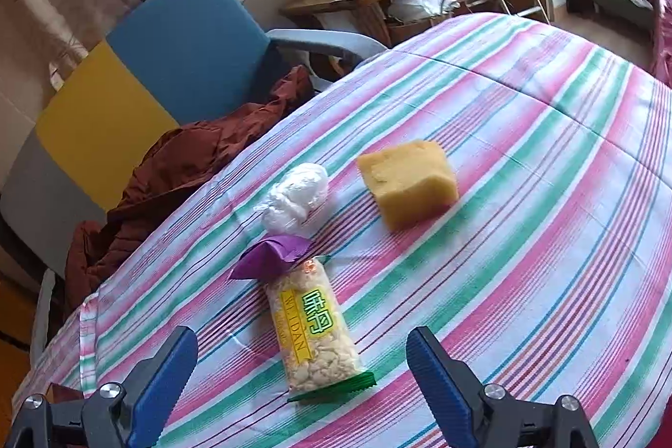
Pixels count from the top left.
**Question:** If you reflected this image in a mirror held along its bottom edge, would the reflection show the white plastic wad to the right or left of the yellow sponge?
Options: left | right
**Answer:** left

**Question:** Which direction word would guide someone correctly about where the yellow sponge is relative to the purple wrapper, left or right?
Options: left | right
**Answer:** right

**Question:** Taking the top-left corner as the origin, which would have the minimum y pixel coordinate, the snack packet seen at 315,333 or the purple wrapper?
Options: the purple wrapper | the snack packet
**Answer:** the purple wrapper

